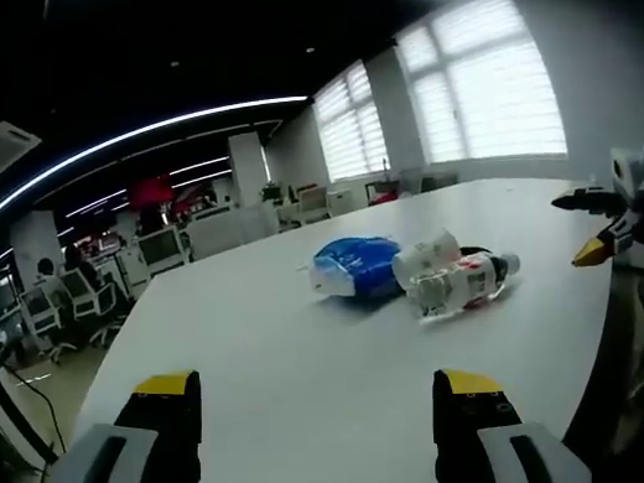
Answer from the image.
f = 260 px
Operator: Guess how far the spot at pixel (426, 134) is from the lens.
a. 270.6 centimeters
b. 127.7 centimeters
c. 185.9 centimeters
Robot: a. 270.6 centimeters
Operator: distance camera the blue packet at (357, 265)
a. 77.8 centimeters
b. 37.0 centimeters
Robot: b. 37.0 centimeters
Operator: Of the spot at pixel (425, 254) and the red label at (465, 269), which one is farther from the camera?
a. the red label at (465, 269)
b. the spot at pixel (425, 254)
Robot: b. the spot at pixel (425, 254)
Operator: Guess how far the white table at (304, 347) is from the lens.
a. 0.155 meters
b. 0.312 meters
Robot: b. 0.312 meters
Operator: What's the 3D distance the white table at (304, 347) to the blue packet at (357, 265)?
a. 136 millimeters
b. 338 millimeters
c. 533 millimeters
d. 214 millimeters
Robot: a. 136 millimeters
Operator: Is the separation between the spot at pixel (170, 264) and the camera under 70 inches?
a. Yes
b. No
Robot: b. No
